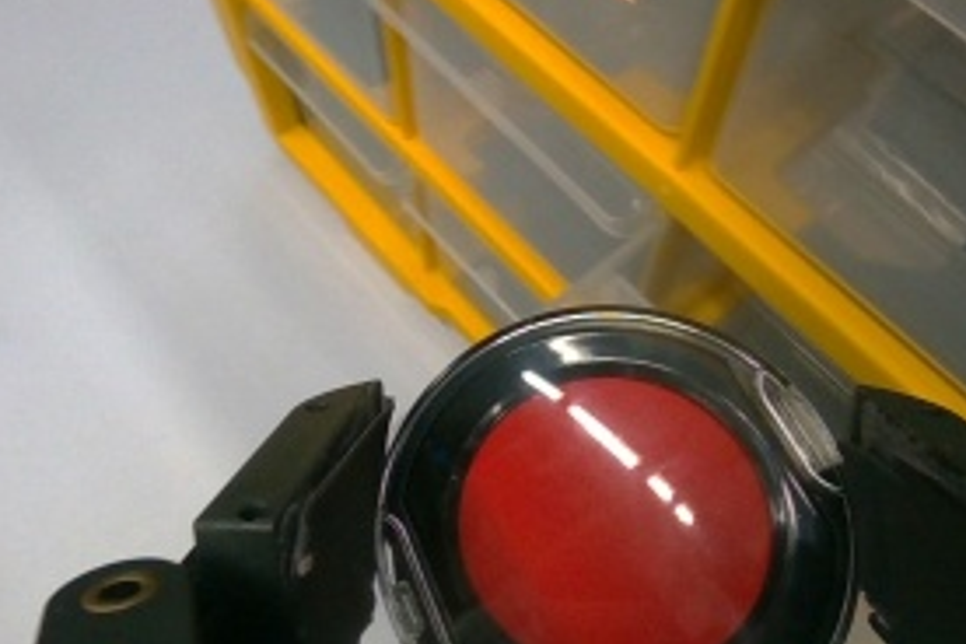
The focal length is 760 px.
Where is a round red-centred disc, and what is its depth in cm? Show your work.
Position in the image: (614, 540)
Opposite edges: (471, 471), (760, 587)
Apparent size = √((760 - 471)² + (587 - 471)²) = 311 px
True size ≈ 3.3 cm
Distance = focal length · true size / apparent size = 760 · 3.3 / 311 = 8.1 cm
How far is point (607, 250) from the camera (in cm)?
22.8
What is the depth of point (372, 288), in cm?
40.5
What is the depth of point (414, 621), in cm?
8.1
